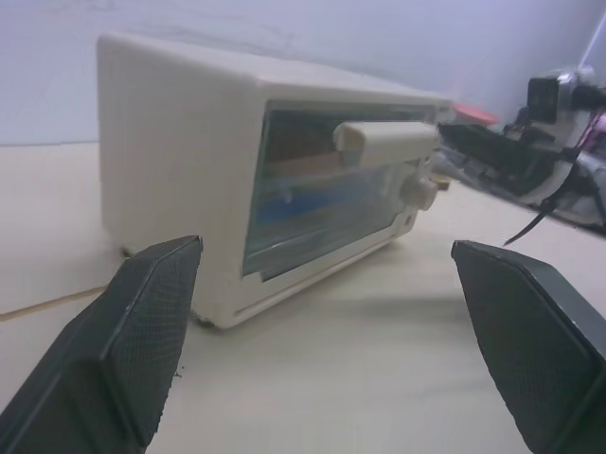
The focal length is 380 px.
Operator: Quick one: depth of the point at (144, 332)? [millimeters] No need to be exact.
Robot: ~67 millimetres
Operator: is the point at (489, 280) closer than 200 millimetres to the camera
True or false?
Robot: true
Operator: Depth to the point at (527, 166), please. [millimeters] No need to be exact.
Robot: ~299 millimetres
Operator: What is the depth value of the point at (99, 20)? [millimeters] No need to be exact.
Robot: ~508 millimetres
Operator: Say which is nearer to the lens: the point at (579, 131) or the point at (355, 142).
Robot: the point at (355, 142)
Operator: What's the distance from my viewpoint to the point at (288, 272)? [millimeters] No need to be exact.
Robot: ~286 millimetres
